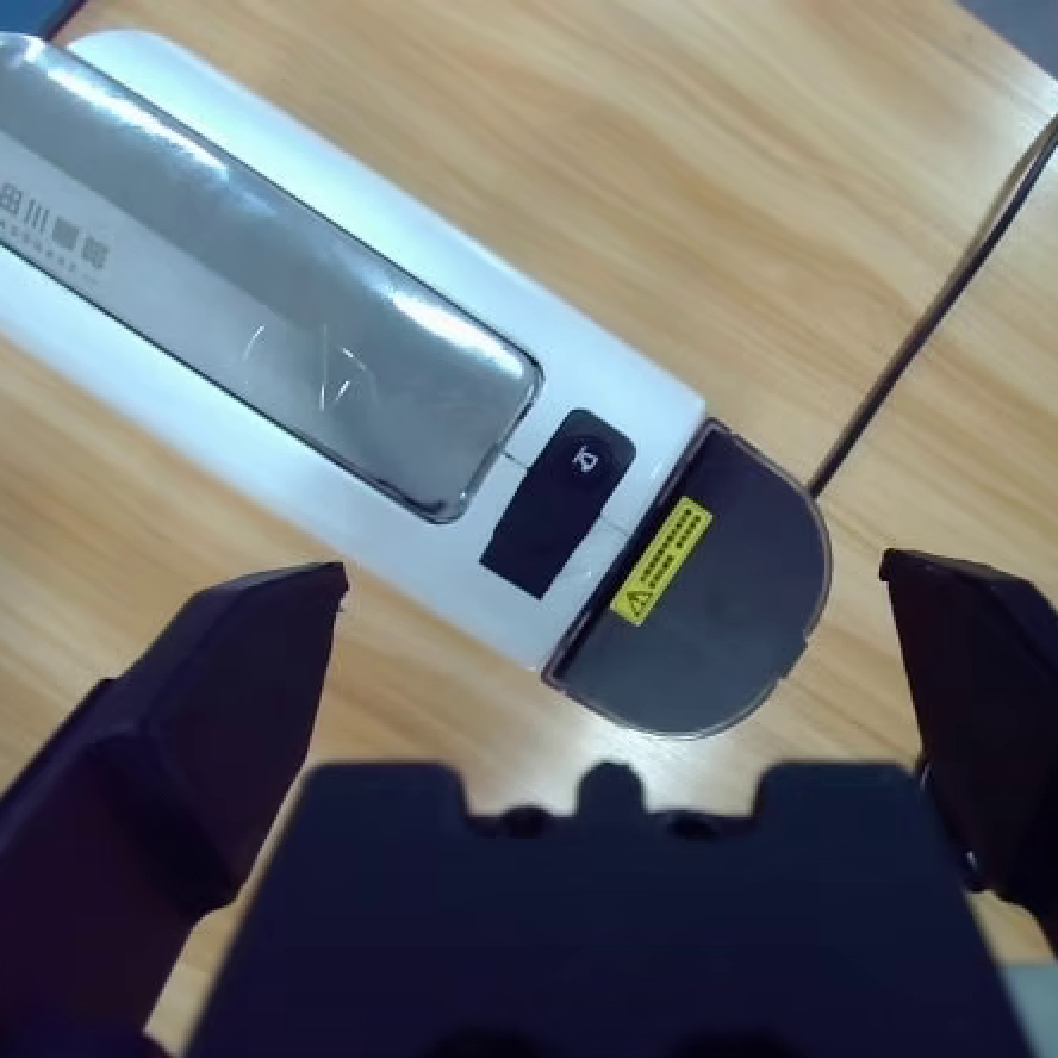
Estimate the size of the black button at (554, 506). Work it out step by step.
Physical size: about 4.7 cm
Edges: (508, 580), (605, 425)
Apparent size = sqrt((605 - 508)^2 + (580 - 425)^2) = 183 px
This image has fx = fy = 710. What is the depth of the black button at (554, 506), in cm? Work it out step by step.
Depth = focal length * physical size / apparent size = 710 * 4.7 / 183 = 18.2 cm
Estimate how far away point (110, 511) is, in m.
0.388
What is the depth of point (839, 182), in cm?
39.2
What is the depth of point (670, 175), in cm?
38.8
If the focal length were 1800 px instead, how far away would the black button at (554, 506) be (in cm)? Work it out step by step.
Depth = focal length * physical size / apparent size = 1800 * 4.7 / 183 = 46.2 cm
